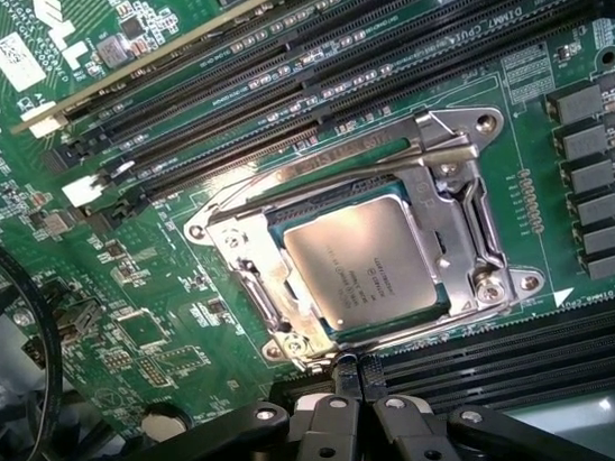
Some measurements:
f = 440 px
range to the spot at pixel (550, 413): 6.6 inches
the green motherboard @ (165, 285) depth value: 6.3 inches
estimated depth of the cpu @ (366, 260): 5.3 inches
